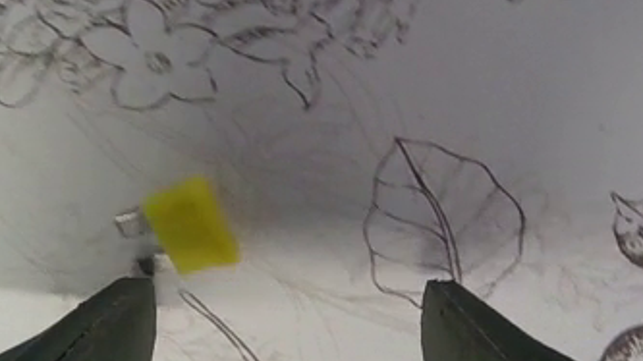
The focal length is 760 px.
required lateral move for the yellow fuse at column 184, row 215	left
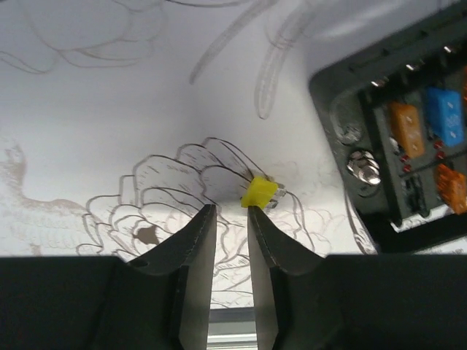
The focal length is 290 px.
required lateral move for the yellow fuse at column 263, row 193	right
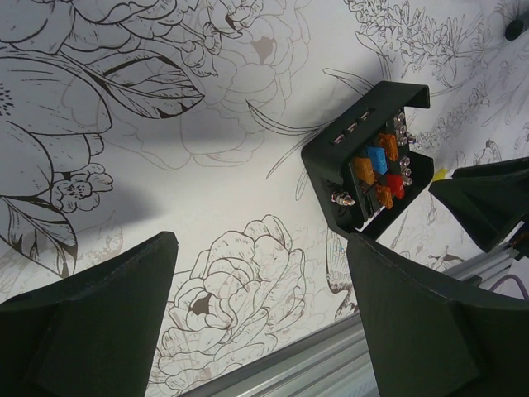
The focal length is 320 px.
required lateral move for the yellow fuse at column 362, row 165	right
